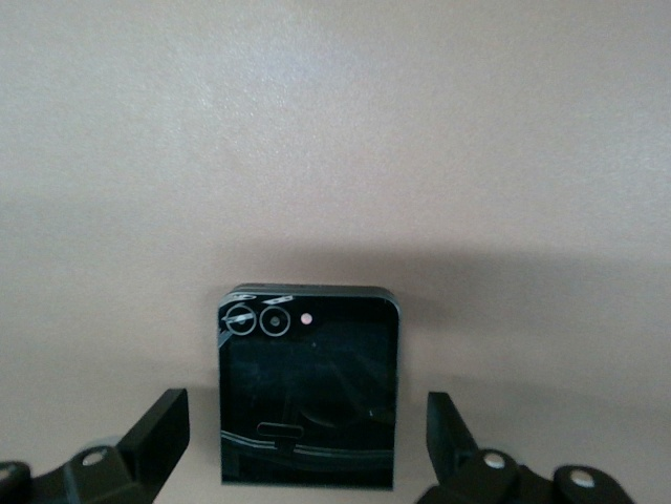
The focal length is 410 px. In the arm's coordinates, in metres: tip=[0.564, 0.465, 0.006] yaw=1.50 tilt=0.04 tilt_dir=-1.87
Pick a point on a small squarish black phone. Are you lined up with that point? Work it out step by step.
Small squarish black phone: pixel (309, 390)
Going straight down, the gripper lands at: (311, 401)
Gap right in the image ≈ 0.000 m
Gap up in the image ≈ 0.006 m
Image right, in the arm's axes = (cos(yaw), sin(yaw)) = (cos(1.50), sin(1.50)) = (0.071, 0.997)
Image up, in the arm's axes = (-sin(yaw), cos(yaw)) = (-0.997, 0.071)
Move = gap right * image right + gap up * image up = 0.000 * (0.071, 0.997) + 0.006 * (-0.997, 0.071) = (-0.006, 0.000) m
Goal = tip + move = (0.564, 0.465) + (-0.006, 0.000) = (0.558, 0.465) m
Length of the move = sqrt((-0.006)^2 + 0.000^2) = 0.006 m
Lined up (within 0.02 m)? 0.006 < 0.02, so yes
